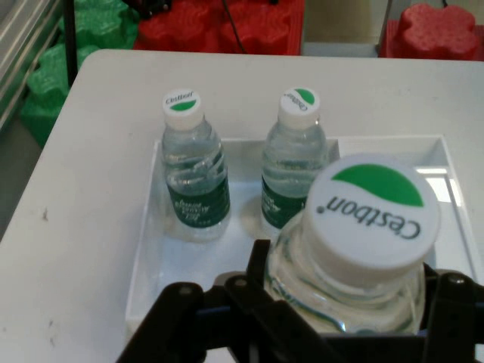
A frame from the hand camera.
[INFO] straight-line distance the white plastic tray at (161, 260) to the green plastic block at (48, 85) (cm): 42.5
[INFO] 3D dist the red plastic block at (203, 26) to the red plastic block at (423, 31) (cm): 45.4
